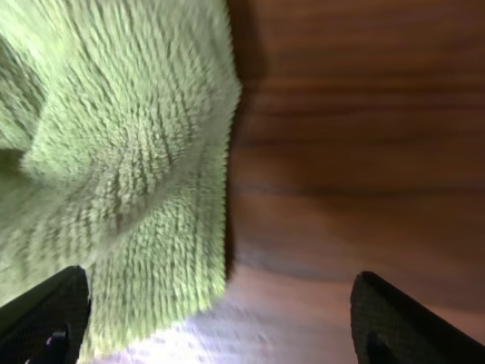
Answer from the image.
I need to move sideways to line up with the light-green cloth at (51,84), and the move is 6.2 cm to the left.
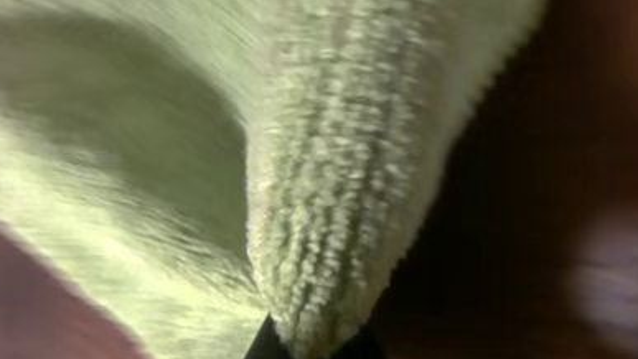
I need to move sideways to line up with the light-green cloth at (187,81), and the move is 3.7 cm to the left.
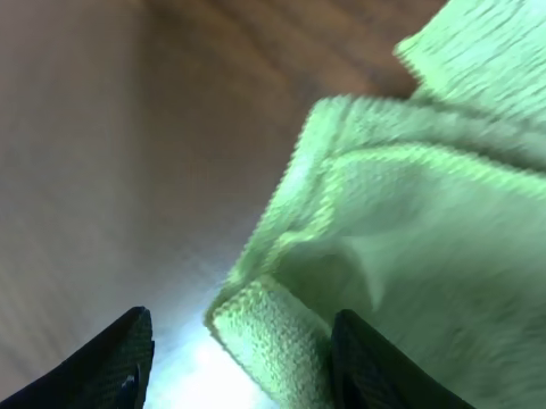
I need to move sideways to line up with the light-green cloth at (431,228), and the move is 5.6 cm to the right.
